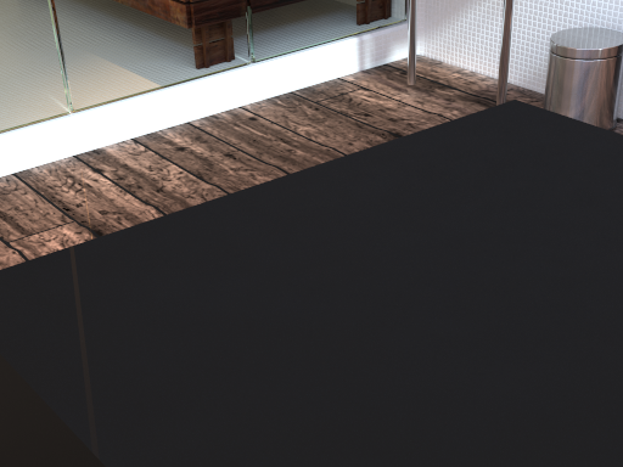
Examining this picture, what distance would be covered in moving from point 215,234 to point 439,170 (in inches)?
11.3

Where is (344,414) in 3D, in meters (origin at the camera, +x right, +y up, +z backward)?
(0.03, -0.14, -0.86)

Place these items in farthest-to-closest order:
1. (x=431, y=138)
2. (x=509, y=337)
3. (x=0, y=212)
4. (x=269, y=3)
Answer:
(x=269, y=3), (x=0, y=212), (x=431, y=138), (x=509, y=337)

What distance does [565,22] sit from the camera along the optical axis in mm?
3567

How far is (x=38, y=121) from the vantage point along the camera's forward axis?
335cm

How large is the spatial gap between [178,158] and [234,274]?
235cm

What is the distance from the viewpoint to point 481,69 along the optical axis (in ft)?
12.9

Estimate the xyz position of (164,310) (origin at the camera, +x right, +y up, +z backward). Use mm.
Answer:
(-139, -73, -1013)

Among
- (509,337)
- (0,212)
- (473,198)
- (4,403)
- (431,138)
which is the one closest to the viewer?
(509,337)

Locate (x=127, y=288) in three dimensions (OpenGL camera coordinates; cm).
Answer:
(-18, -5, -105)

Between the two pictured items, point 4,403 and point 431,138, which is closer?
point 4,403

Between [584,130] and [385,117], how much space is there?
2.27 meters

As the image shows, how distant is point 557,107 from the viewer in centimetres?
336

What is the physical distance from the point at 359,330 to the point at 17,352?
31 cm

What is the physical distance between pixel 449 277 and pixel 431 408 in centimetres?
21

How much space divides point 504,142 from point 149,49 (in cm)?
233

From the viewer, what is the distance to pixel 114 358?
3.09ft

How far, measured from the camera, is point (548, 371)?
2.97 ft

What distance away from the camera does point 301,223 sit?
1.17 meters

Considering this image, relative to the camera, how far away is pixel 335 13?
12.8 feet

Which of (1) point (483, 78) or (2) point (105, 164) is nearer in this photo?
(2) point (105, 164)

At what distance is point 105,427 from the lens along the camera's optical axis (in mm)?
853

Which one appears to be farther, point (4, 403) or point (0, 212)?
point (0, 212)
